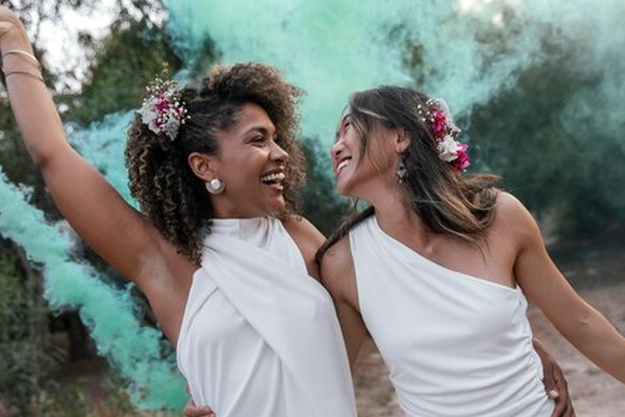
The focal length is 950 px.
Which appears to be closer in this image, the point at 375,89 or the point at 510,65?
the point at 375,89

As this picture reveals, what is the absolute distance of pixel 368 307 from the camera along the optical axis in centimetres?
242

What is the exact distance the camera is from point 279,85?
8.83 ft

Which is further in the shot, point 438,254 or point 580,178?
point 580,178

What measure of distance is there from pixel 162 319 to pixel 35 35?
23.2 ft

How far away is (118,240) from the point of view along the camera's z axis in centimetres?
246

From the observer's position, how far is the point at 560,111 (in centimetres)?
1156

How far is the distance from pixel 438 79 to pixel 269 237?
10.9 feet

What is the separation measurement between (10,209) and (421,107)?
1363 millimetres

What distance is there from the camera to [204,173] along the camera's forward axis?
8.34 feet

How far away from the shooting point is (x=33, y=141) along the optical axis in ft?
8.09

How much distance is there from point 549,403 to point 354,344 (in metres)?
0.55

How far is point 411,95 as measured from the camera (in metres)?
2.55

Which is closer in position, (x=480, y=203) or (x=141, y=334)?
(x=480, y=203)

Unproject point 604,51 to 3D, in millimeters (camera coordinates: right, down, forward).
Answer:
(3462, -1858, 11292)

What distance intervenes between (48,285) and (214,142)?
1045 mm

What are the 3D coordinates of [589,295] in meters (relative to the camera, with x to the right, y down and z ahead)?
(3.09, 0.97, 10.53)

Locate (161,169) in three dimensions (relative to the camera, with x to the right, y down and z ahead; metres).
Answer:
(-0.41, -0.11, 2.58)

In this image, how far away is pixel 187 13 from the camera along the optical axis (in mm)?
4855

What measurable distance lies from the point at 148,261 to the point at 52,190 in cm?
31

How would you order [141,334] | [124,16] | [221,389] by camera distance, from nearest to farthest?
1. [221,389]
2. [141,334]
3. [124,16]

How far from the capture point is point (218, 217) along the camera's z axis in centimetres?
258

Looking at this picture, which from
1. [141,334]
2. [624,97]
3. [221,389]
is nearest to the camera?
[221,389]
